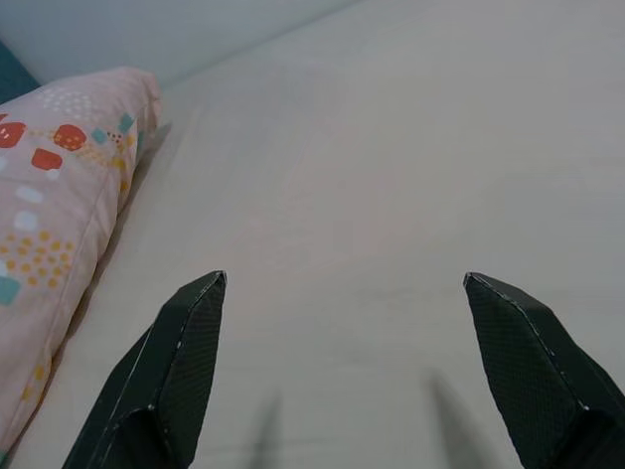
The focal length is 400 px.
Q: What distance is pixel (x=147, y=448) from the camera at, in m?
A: 0.068 m
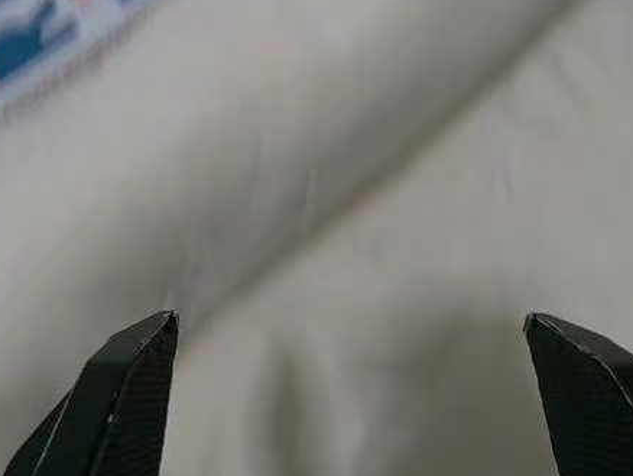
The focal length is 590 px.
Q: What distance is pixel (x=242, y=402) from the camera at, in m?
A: 0.173 m
